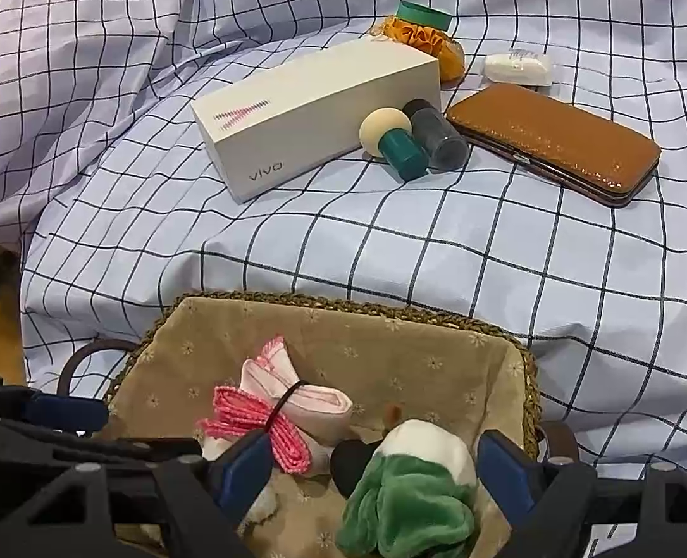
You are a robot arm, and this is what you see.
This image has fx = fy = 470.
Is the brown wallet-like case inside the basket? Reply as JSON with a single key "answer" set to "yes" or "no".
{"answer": "no"}
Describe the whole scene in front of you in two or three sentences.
A fabric-lined basket with a woven rim sits in front of a white sheet with a dark grid pattern, and it holds a pink and white cloth bundle and a soft green and white item. On the sheet behind it are a long white vivo box, a brown wallet-like case, a green item with a cream round top, a dark grey bottle-like item, a small white item and an orange item with a green top. Your blue-tipped gripper jaws reach in from the bottom of the view.
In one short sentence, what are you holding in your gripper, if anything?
I don't appear to be holding anything, as my blue-tipped jaws are open.
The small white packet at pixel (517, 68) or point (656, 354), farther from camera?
small white packet at pixel (517, 68)
